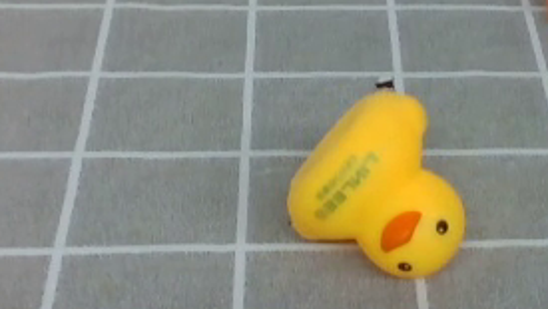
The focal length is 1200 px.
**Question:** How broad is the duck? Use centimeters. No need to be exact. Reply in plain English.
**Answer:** The width across the duck works out to 5 cm.

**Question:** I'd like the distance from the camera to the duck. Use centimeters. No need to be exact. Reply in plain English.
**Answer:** The z-distance from the camera to the duck is 33 cm.

